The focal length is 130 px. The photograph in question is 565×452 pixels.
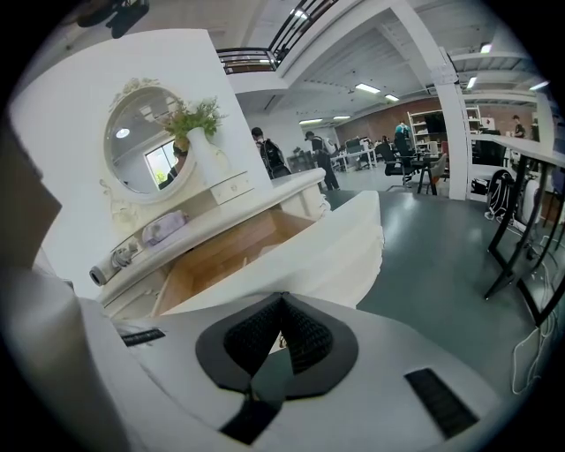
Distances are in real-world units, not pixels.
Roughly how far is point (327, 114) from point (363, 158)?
83.98 inches

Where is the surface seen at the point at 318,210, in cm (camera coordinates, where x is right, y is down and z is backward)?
(10.0, -4.2, -37.4)

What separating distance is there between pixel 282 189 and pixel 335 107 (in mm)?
5612

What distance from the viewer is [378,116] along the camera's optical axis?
348.4 centimetres

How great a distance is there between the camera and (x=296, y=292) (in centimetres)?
11.3

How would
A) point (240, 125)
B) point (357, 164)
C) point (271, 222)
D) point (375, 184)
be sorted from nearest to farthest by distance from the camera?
point (271, 222) < point (240, 125) < point (375, 184) < point (357, 164)

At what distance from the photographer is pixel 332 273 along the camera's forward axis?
118 millimetres

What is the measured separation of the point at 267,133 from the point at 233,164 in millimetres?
3503

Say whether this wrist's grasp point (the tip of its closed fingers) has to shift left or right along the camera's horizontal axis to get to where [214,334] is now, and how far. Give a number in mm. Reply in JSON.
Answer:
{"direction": "left", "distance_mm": 28}

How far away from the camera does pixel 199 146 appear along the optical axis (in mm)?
430

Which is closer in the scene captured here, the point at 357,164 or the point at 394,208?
the point at 394,208

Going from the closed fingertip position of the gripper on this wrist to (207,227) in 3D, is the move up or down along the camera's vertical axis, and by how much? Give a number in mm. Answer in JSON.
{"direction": "up", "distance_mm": 49}

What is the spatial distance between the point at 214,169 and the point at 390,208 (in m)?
1.846

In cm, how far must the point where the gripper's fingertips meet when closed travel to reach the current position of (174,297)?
24.2

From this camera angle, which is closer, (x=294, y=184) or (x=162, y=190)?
(x=294, y=184)

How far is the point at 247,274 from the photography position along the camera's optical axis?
0.117 metres

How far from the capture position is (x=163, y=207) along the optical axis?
0.480m

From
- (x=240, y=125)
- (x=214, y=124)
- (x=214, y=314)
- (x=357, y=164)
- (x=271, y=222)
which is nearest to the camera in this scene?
(x=214, y=314)

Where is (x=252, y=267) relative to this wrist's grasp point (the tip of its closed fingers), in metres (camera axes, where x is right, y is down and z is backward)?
(-0.023, -0.013, -0.014)

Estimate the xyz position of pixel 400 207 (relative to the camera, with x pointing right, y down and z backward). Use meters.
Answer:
(1.427, -0.211, -1.317)

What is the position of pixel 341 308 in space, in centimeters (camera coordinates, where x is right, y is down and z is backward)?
(4.0, 5.8, -7.9)

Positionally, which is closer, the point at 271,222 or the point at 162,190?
the point at 271,222

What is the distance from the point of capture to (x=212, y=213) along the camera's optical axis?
40.1cm

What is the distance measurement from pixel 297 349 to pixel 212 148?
25.01 inches

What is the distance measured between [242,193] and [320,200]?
0.322 meters

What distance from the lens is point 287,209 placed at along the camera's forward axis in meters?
0.346

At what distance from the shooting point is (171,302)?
18.2cm
